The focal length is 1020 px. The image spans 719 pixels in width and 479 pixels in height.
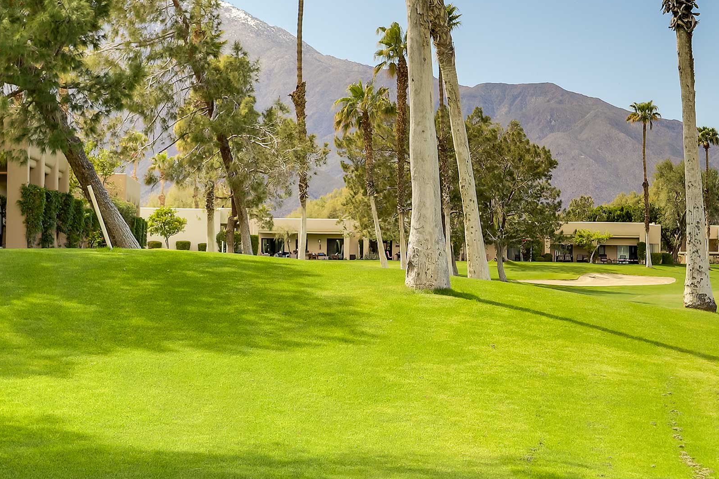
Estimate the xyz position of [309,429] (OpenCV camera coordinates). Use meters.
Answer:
(-0.53, 2.02, 10.75)

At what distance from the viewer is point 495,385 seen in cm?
1329

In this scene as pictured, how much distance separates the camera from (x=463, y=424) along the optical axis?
11.4 m

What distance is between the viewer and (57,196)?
40.6 metres

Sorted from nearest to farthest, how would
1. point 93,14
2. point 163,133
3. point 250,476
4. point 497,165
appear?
point 250,476
point 93,14
point 163,133
point 497,165

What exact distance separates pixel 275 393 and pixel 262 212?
3866 cm

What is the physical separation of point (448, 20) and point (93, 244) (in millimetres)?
25800

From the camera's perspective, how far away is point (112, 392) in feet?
39.2

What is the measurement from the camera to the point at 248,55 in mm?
41391

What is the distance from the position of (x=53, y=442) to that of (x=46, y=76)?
19863 millimetres

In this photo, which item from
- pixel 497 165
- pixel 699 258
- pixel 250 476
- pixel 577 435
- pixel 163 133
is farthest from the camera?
pixel 497 165

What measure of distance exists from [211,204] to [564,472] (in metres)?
41.1

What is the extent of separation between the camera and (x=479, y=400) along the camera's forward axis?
492 inches

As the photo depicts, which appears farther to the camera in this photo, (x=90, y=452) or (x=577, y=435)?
(x=577, y=435)

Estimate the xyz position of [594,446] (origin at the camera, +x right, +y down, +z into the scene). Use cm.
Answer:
(250, 220, 1077)

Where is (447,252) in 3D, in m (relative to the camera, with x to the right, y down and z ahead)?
(1.86, 0.28, 21.50)

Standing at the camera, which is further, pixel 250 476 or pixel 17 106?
pixel 17 106

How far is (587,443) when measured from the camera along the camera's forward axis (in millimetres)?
10860

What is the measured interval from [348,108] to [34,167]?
879 inches

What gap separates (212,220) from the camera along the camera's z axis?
55.0m

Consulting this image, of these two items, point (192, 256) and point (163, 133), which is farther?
point (163, 133)

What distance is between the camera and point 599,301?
70.2 feet

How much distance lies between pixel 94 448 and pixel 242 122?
98.9 feet
